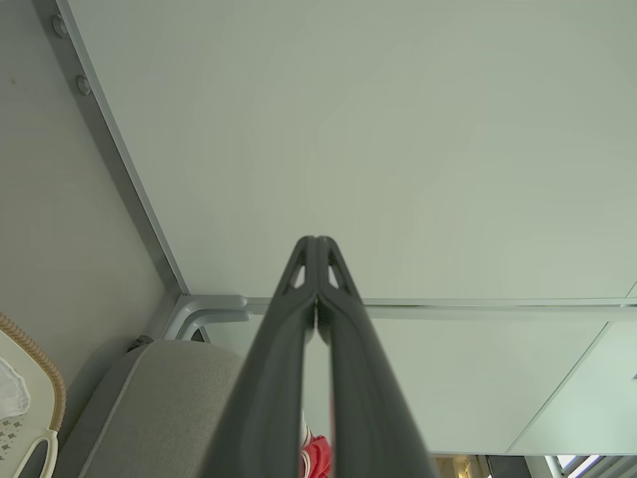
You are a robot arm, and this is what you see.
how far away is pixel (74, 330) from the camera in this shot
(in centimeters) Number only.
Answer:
60.5
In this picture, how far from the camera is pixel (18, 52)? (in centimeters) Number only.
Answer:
52.0
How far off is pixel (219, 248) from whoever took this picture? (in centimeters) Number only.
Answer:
79.3
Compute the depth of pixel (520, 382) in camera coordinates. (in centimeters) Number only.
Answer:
102.2
